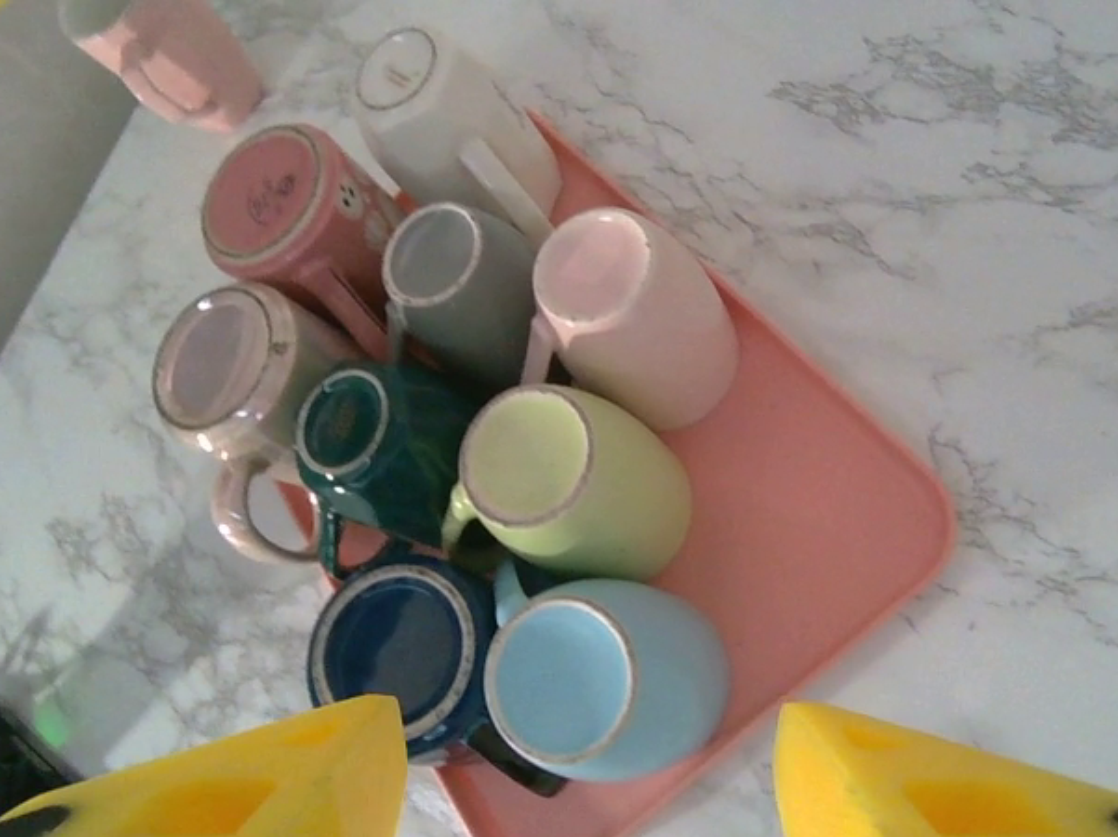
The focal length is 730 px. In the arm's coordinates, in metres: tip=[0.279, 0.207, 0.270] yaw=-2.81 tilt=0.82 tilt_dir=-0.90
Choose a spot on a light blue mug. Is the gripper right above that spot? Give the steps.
Light blue mug: at (605, 679)
Spot straight below the gripper: (789, 712)
Error right in the image ≈ -0.050 m
Error up in the image ≈ 0.011 m
Image right, in the arm's axes = (cos(yaw), sin(yaw)) = (cos(-2.81), sin(-2.81)) = (-0.946, -0.326)
Image up, in the arm's axes = (-sin(yaw), cos(yaw)) = (0.326, -0.946)
Move = error right · image right + error up · image up = -0.050 · (-0.946, -0.326) + 0.011 · (0.326, -0.946) = (0.051, 0.006) m
Goal = tip + move = (0.279, 0.207) + (0.051, 0.006) = (0.330, 0.213) m
Length of the move = √(0.051² + 0.006²) = 0.051 m
Lined up (within 0.02 m)? 0.051 ≥ 0.02, so no
